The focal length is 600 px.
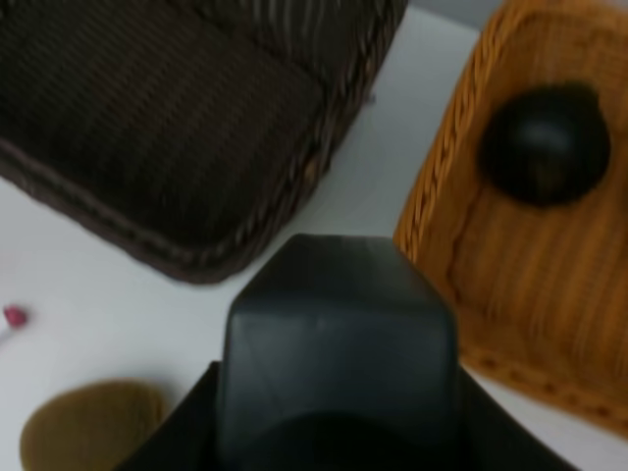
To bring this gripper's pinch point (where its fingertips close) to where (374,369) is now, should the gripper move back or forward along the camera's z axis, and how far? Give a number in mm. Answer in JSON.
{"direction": "back", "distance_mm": 33}

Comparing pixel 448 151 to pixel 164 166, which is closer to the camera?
pixel 448 151

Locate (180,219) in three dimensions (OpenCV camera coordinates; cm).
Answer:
(-8.4, -1.1, 36.7)

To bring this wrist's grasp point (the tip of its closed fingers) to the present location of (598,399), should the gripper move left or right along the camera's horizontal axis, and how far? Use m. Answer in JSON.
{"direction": "right", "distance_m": 0.124}

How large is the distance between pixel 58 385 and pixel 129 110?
17.4cm

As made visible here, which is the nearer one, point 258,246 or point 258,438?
point 258,438

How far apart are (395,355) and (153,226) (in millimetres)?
223

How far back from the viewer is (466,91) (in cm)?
30.3

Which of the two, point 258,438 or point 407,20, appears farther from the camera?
point 407,20

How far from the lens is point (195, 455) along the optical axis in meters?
0.083

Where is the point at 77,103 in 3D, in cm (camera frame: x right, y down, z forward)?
(-15.5, -8.7, 39.0)

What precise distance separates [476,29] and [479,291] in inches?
7.03

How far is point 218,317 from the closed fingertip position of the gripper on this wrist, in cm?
24.6

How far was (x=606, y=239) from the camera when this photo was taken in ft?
1.150

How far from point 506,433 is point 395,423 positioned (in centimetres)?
1.6

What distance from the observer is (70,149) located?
1.256ft

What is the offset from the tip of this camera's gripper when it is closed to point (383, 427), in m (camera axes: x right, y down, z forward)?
(0.007, -0.002, -0.033)

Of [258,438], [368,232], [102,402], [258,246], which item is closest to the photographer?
[258,438]

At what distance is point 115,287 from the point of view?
1.196 ft

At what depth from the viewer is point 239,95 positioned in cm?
38.5

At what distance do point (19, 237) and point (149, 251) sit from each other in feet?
0.524

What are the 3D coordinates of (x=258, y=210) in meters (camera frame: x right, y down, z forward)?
(-0.027, -0.012, 0.272)

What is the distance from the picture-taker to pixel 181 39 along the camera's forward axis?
0.397 meters

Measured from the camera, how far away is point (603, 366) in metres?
0.332

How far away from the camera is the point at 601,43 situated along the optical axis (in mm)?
320

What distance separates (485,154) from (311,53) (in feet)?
0.413

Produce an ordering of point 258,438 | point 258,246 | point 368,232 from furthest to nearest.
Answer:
point 368,232 → point 258,246 → point 258,438
